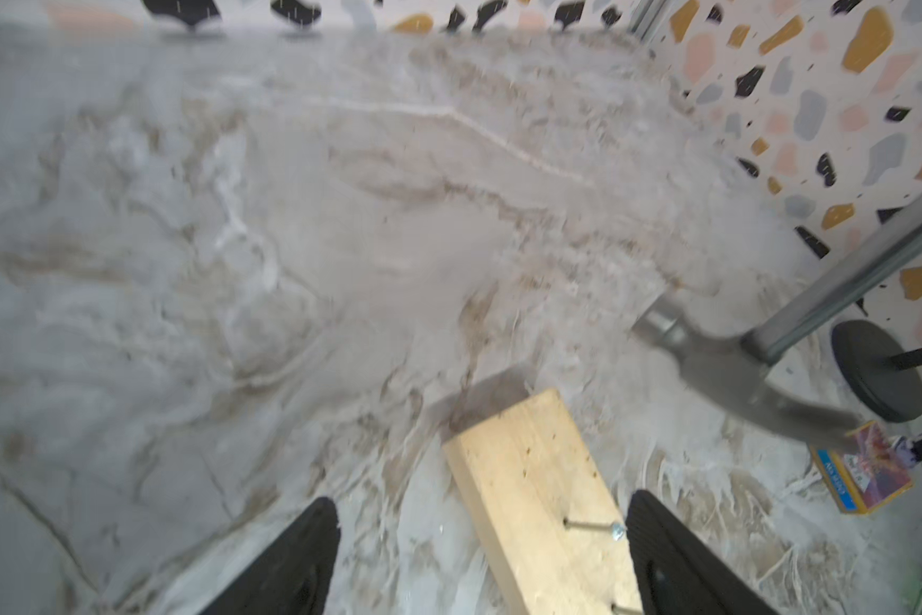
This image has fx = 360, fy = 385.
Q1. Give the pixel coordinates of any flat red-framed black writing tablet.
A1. Not found.

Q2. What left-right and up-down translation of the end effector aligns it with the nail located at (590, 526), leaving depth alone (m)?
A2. right by 0.066, down by 0.118

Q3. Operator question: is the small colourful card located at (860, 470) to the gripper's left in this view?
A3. No.

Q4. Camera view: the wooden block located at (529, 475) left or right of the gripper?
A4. right

